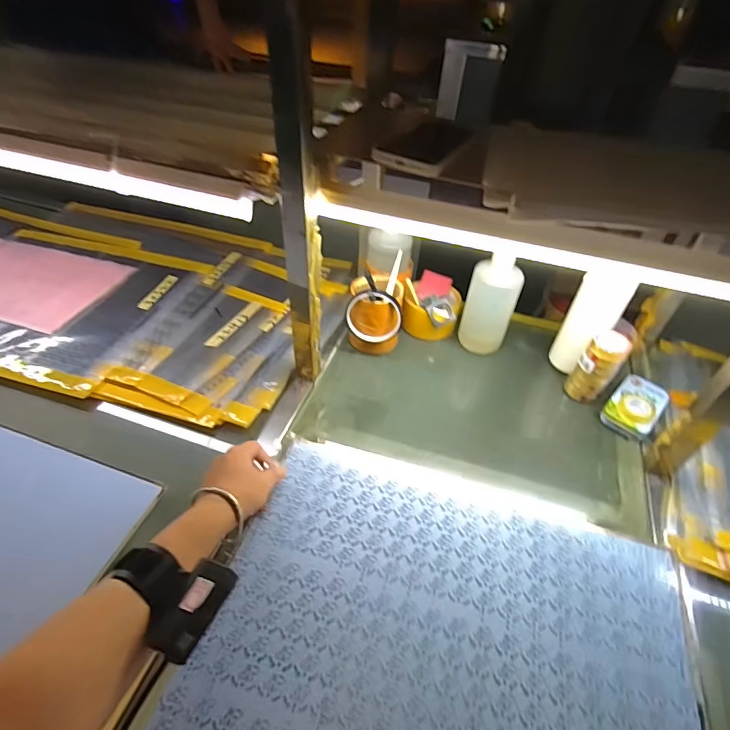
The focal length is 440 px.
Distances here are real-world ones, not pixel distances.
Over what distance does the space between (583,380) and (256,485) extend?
19.35 inches

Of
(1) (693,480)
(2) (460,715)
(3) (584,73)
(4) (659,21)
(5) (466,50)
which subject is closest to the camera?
(2) (460,715)

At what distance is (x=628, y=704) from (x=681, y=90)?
4.474 feet

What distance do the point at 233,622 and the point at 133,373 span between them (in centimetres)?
38.8

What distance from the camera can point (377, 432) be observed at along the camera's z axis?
0.608m

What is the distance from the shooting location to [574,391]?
2.179ft

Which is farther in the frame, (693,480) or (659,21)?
(659,21)

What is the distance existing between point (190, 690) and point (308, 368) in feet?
1.309

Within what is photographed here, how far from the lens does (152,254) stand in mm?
872

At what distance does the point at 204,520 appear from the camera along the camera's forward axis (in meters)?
0.392

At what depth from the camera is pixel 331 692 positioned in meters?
0.390

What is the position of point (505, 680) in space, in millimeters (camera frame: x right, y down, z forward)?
(133, 300, 406)

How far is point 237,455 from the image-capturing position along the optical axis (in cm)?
49.5

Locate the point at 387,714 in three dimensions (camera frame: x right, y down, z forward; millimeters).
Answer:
(20, 313, 381)

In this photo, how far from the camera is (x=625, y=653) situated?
0.421m

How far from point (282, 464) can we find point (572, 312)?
481 mm

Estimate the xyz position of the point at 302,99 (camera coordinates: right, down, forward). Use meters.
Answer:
(-0.058, -0.243, 0.407)

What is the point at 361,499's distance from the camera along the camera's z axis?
1.750ft

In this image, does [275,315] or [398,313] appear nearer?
[398,313]

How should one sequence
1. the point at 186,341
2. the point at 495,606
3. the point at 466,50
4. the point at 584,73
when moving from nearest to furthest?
the point at 495,606 < the point at 186,341 < the point at 466,50 < the point at 584,73

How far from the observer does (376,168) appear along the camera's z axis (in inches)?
27.90

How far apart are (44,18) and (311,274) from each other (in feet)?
4.567

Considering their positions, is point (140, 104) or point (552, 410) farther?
point (140, 104)
